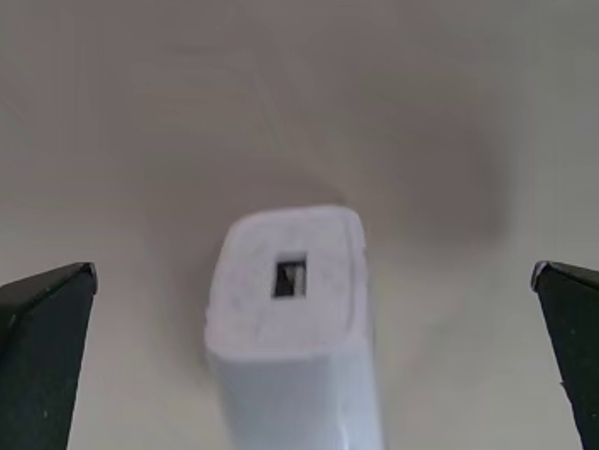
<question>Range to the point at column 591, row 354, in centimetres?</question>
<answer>It's 8.9 centimetres away.</answer>
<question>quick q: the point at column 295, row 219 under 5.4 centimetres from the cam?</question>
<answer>Nope</answer>
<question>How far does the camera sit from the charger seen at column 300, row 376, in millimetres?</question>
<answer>It's about 95 millimetres away.</answer>
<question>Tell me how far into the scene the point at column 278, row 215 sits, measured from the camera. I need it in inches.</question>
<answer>It's about 4.3 inches away.</answer>
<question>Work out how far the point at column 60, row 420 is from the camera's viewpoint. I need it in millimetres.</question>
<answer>The camera is 84 millimetres from the point at column 60, row 420.</answer>
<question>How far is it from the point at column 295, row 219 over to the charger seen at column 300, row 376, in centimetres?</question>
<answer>About 2.6 centimetres, straight-line.</answer>
